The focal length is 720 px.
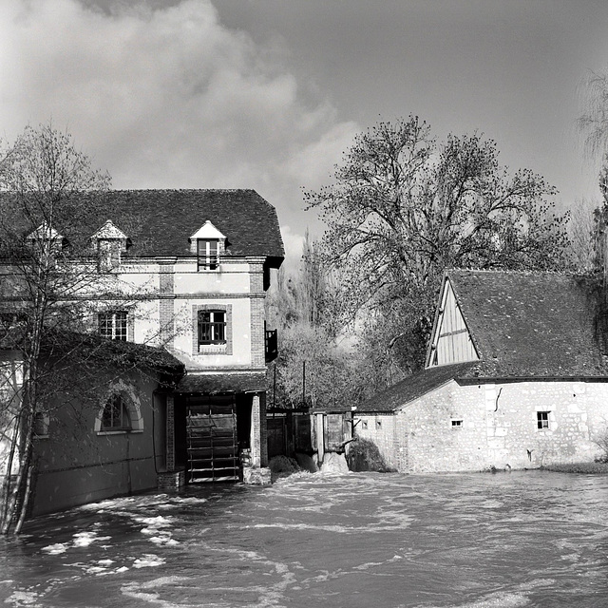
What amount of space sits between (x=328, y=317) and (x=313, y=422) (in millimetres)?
4313

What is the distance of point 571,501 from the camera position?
1562 centimetres

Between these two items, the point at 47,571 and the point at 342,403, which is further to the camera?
the point at 342,403

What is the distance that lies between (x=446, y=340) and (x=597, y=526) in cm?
1276

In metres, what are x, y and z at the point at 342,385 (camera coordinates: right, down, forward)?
(1.98, 4.18, 37.19)

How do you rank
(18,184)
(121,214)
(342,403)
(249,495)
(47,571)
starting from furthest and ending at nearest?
(342,403) → (249,495) → (121,214) → (18,184) → (47,571)

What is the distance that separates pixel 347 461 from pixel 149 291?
1040cm

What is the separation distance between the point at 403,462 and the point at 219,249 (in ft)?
28.0

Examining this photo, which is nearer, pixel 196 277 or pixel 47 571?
pixel 47 571

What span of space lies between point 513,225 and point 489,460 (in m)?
10.1

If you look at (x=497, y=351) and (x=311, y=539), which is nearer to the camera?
(x=311, y=539)

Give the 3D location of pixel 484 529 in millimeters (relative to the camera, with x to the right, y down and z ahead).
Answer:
(3198, 3986, 12773)

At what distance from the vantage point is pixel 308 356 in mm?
39188

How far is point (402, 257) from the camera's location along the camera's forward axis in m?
27.8

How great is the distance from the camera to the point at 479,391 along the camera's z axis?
21578 millimetres

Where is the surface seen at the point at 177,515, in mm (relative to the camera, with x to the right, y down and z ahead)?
(-2660, 4434, 15164)

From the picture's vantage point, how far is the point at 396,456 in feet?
73.5

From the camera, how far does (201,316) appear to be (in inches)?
849

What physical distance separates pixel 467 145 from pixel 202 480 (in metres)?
15.8

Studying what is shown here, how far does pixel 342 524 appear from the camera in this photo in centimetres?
1406

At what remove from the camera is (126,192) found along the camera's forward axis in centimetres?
2430

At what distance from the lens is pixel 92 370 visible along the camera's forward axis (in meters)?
13.7

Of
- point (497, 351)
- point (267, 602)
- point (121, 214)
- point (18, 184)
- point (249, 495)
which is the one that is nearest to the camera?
point (267, 602)
